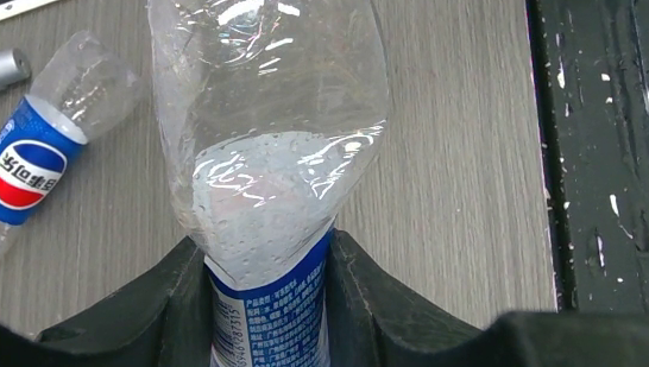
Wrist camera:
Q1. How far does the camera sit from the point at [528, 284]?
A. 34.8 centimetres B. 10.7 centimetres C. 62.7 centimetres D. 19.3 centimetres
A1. A. 34.8 centimetres

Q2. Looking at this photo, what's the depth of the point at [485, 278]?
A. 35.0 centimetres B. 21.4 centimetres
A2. A. 35.0 centimetres

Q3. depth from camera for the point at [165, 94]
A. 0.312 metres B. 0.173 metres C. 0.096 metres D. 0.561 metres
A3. C. 0.096 metres

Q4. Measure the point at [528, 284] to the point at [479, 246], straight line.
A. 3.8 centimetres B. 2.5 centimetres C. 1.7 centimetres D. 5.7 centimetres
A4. A. 3.8 centimetres

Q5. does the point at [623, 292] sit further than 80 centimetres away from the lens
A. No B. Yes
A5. A. No

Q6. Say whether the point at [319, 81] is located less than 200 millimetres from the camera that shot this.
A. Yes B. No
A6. A. Yes

